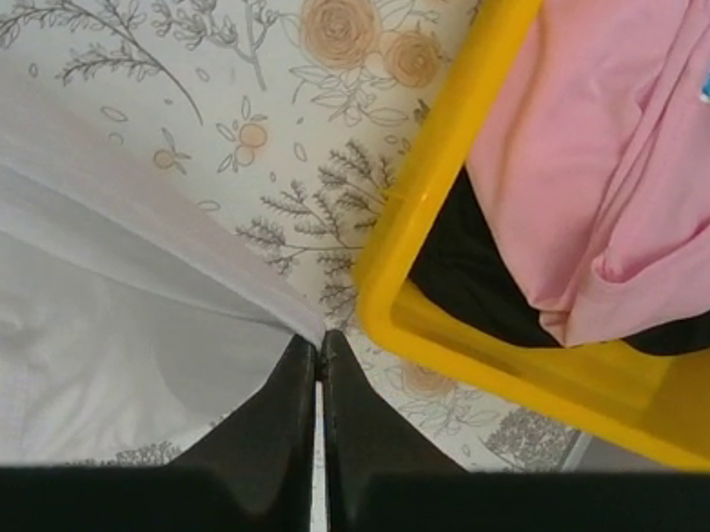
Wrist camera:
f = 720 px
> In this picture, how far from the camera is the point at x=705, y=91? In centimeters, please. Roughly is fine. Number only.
33
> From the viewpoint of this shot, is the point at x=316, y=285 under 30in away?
yes
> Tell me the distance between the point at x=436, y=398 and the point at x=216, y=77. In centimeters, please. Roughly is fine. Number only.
21
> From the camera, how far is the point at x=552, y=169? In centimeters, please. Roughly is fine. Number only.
35
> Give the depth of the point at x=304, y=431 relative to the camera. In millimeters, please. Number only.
92
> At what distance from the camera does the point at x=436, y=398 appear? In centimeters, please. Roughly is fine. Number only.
40
